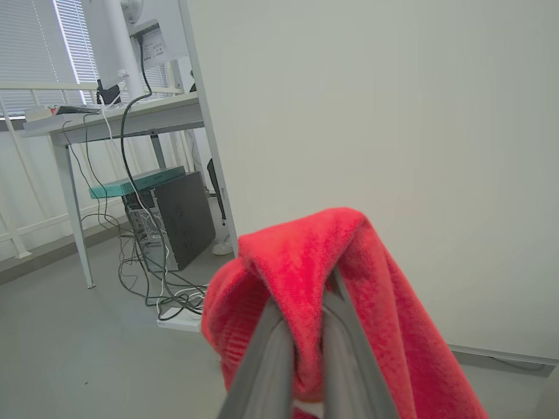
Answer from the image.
Q1. Work out how far the dark computer case located at (184, 215) is from the camera's viewpoint.
A1. The dark computer case located at (184, 215) is at a depth of 158.2 cm.

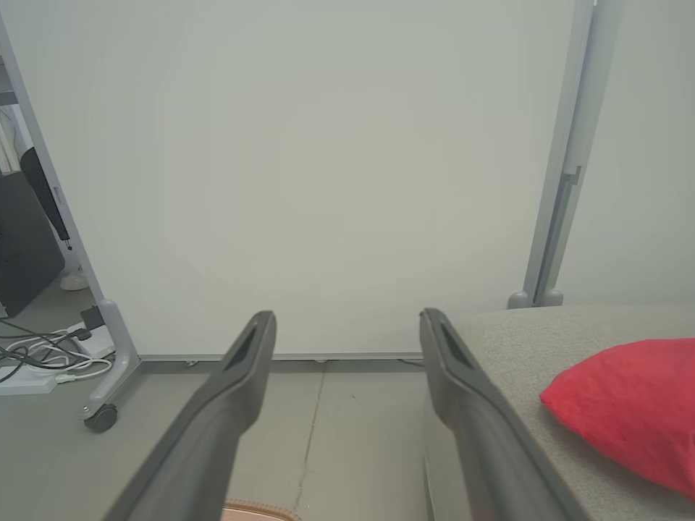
Q2. Work out how far the grey seat located at (532, 339) is from the camera's viewpoint.
A2. The grey seat located at (532, 339) is at a depth of 42.2 cm.

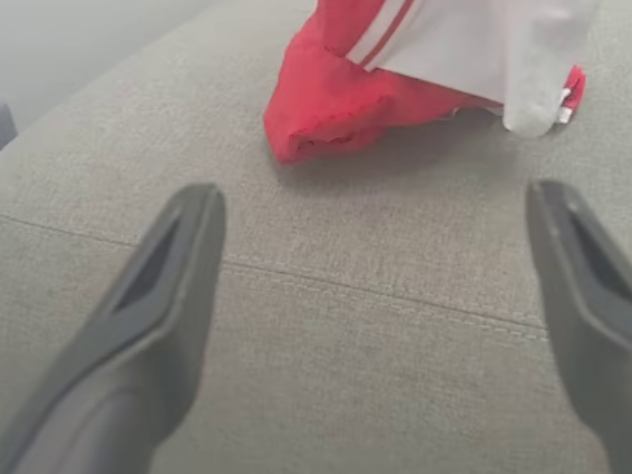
Q3. Work out how far the spot at (316, 218) is from the camera's viewpoint.
A3. The spot at (316, 218) is at a depth of 37.4 cm.

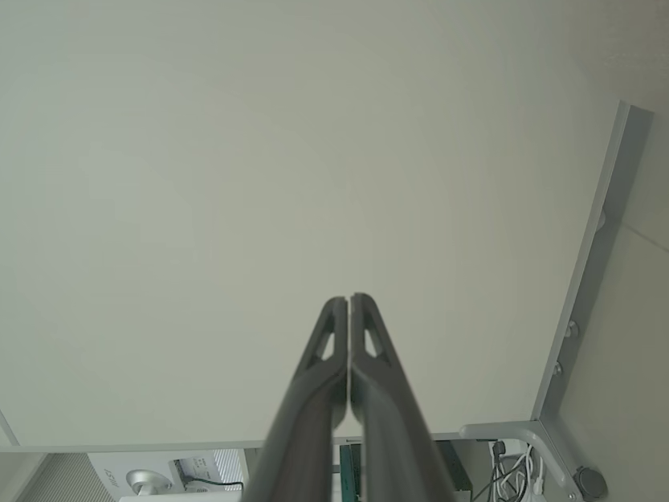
Q4. Work out how far the spot at (656, 480) is from the camera's viewpoint.
A4. The spot at (656, 480) is at a depth of 59.6 cm.

